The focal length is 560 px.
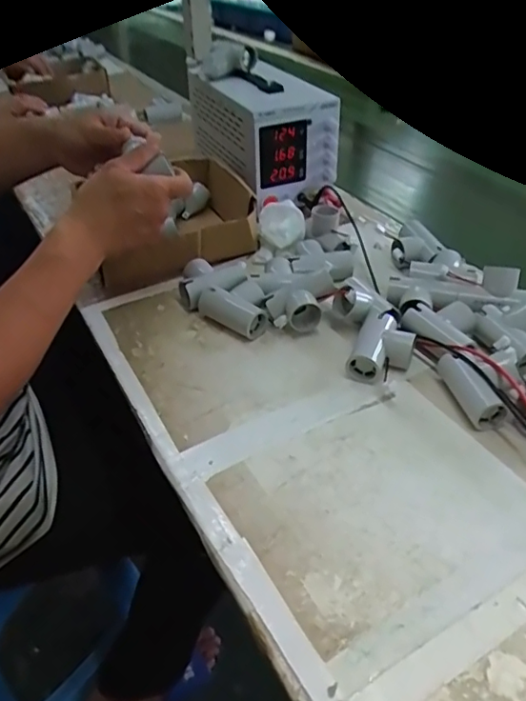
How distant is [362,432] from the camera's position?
1.597 feet

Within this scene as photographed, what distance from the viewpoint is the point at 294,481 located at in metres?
0.451

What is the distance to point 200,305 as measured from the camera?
622 mm

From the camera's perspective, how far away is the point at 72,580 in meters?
1.107

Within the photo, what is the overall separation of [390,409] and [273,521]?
0.159 m

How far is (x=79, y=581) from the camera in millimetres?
1109

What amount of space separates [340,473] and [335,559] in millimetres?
76

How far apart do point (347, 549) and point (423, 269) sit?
0.358 m

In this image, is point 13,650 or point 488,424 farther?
point 13,650

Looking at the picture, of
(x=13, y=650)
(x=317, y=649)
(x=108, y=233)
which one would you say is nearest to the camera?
(x=317, y=649)

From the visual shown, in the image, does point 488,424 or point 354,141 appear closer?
point 488,424

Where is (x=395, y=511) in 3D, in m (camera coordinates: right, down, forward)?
(0.100, 0.122, 0.422)

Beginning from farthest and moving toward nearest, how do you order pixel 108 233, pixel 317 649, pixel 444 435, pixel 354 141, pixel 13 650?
pixel 354 141 → pixel 13 650 → pixel 108 233 → pixel 444 435 → pixel 317 649

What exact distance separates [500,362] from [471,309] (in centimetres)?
8.1

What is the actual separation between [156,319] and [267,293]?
12.9cm

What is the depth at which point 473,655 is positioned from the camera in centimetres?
34.1

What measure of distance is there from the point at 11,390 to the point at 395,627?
386 millimetres

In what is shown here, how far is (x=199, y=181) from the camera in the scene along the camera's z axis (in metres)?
0.821

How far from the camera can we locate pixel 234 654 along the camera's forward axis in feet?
3.379

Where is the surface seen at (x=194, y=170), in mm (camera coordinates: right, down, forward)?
(-98, -260, 809)

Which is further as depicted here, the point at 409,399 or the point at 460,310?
the point at 460,310

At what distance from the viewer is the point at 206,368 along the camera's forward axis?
0.562 meters

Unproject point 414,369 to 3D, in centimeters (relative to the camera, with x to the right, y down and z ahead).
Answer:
(15.0, 1.8, 55.2)
